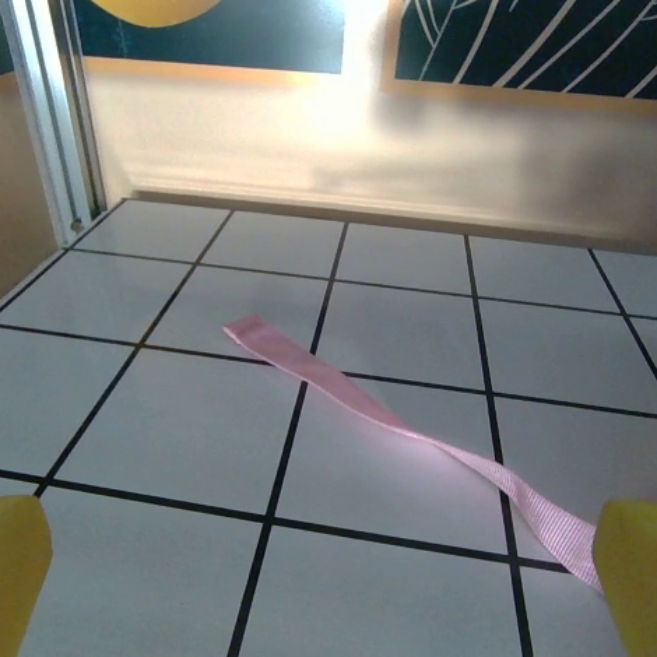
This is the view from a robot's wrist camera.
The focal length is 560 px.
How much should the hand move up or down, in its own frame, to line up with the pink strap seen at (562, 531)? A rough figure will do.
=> 0.10 m down
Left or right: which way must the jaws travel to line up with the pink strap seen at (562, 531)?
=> Right
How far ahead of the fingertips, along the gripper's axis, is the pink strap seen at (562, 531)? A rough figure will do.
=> 0.09 m
